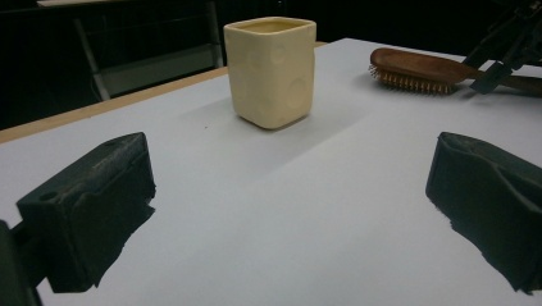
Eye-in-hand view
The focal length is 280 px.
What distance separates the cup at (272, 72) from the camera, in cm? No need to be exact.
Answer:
around 28 centimeters
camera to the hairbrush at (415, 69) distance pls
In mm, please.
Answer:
around 388 millimeters
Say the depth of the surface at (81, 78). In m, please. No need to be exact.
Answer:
around 1.46 meters
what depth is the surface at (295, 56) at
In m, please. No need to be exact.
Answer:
around 0.29 meters
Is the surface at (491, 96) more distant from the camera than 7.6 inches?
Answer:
yes
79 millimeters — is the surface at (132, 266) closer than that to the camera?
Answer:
no
